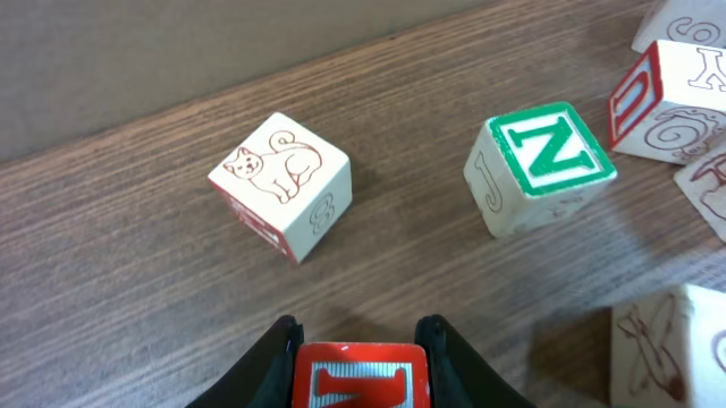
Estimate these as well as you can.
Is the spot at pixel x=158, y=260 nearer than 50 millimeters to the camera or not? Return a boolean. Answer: false
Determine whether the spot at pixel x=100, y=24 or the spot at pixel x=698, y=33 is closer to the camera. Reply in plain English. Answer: The spot at pixel x=100, y=24 is closer to the camera.
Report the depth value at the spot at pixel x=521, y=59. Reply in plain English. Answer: Around 172 millimeters.
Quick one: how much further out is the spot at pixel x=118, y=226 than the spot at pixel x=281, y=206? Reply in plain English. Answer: Roughly 35 millimeters.
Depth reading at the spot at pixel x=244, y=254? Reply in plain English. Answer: Its depth is about 132 millimeters.
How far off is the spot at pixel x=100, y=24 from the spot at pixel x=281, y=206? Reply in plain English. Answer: Roughly 96 millimeters.
